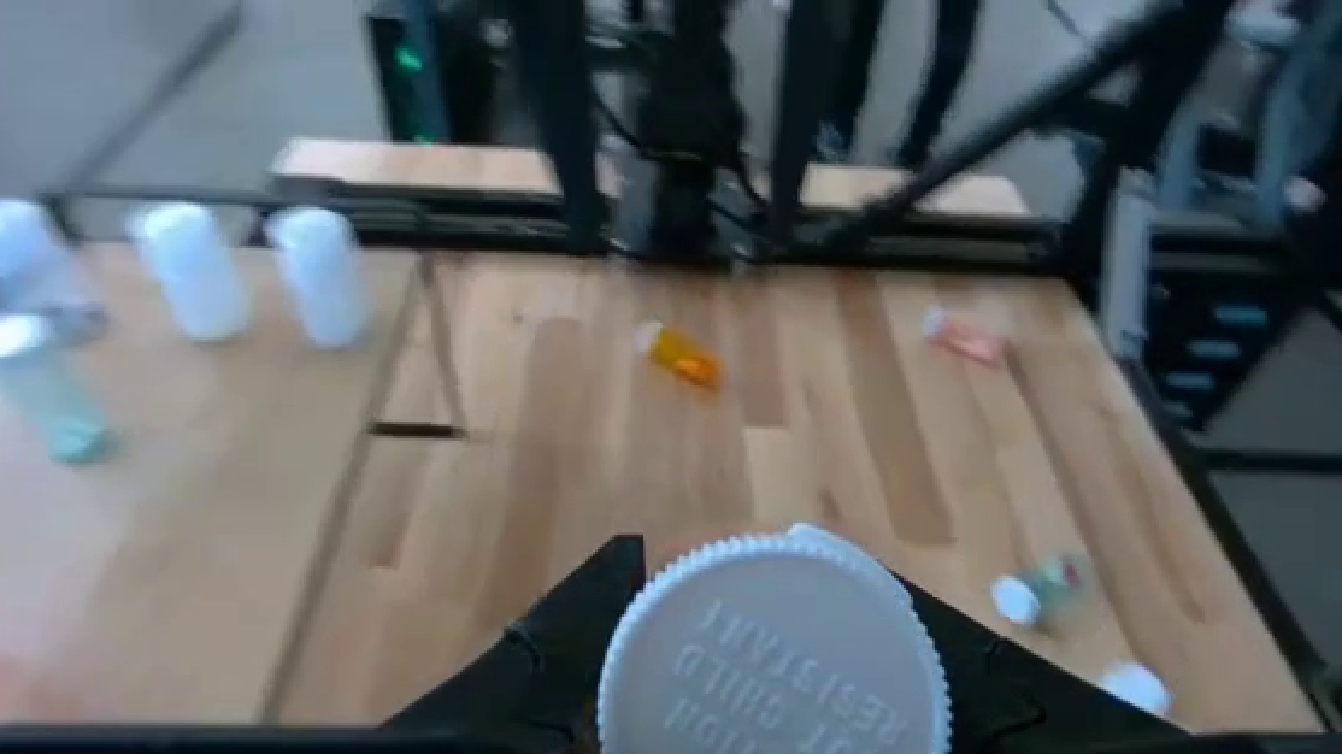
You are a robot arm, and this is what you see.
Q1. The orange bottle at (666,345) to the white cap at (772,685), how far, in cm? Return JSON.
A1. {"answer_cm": 54.7}

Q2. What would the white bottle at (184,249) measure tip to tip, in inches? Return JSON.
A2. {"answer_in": 2.6}

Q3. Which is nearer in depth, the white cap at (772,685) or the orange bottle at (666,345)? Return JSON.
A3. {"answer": "white cap"}

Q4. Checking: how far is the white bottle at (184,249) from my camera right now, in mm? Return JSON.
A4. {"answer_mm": 359}

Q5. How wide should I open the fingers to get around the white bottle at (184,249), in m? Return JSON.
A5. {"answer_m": 0.032}

